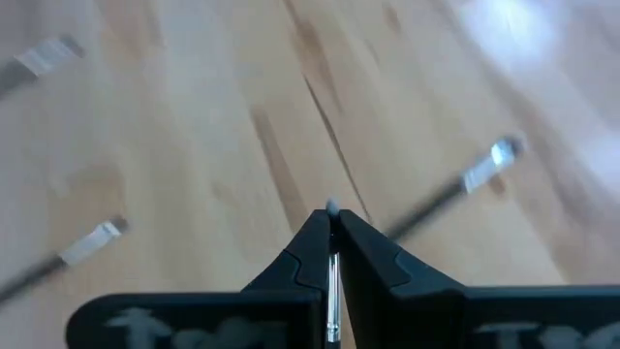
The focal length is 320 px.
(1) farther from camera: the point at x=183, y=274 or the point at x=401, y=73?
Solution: the point at x=401, y=73
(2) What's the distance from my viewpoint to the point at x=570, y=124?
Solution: 20.7 centimeters
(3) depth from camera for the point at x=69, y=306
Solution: 16.9 centimeters
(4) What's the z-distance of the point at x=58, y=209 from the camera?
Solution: 18.9 centimeters
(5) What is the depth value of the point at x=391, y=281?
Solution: 6.1 centimeters
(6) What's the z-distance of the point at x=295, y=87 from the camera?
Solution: 22.0 centimeters
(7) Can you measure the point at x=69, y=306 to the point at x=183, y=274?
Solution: 6.2 centimeters
